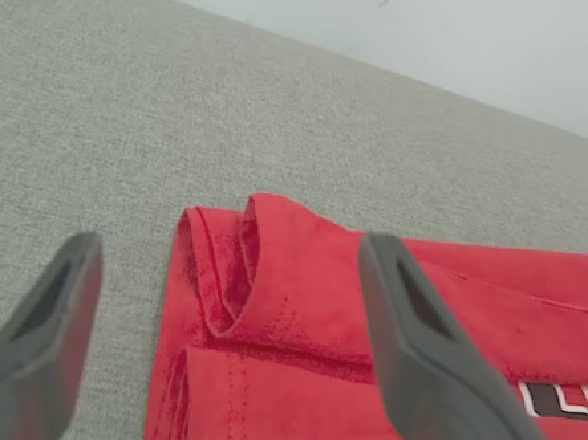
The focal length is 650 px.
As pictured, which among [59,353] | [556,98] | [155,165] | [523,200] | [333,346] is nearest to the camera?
[59,353]

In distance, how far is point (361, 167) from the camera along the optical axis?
0.321 m

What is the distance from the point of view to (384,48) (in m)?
0.639

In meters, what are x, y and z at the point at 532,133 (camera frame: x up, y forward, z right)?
(0.061, 0.471, 0.164)

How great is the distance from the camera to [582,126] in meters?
0.729

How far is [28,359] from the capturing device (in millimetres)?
79

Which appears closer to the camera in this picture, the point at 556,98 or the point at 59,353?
the point at 59,353

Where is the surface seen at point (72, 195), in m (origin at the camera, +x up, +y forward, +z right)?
(0.009, 0.229, -0.081)

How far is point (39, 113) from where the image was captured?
0.833ft

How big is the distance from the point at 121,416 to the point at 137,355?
0.020m

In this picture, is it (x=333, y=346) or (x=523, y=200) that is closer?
(x=333, y=346)

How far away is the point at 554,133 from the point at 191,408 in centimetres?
40.0

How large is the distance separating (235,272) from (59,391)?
0.428 feet

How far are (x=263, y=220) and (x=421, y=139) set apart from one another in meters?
0.192

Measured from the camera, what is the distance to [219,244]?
8.57 inches

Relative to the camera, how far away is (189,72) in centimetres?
32.7

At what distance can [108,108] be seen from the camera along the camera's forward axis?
275 millimetres

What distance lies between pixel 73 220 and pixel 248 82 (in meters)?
0.151

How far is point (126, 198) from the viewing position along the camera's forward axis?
0.239 meters

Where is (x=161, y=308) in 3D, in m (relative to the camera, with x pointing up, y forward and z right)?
(-0.029, 0.211, -0.044)

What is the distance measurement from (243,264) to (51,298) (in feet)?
0.399

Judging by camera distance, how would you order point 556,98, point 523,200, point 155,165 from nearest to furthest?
point 155,165, point 523,200, point 556,98
